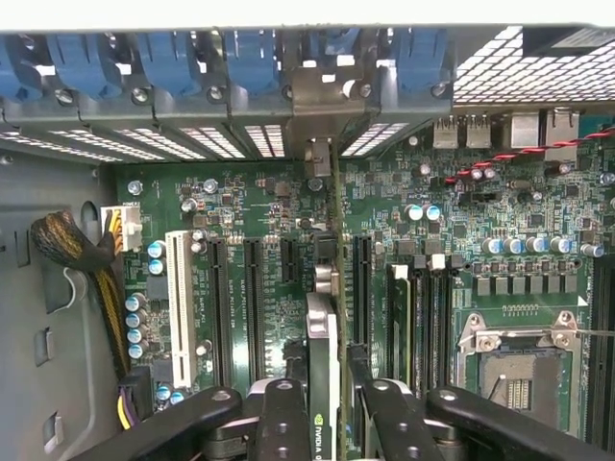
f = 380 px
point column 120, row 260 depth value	8.3 in
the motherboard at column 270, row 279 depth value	8.6 in
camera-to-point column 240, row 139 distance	5.6 in
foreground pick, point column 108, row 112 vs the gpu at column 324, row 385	point column 108, row 112
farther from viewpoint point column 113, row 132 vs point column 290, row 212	point column 290, row 212
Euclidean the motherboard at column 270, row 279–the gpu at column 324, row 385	3.6 in
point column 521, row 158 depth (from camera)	8.1 in
